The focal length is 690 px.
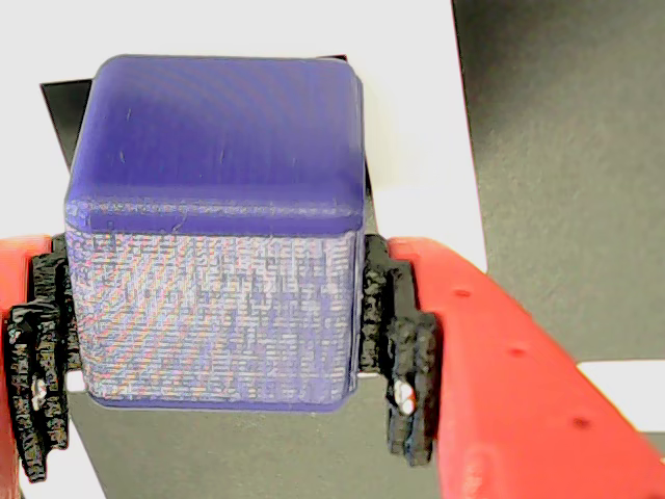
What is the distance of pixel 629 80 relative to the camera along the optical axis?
0.250 ft

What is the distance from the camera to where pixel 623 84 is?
0.077 meters

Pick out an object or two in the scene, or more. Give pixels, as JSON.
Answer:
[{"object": "blue cube", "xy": [213, 224]}]

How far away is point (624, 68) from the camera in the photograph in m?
0.076
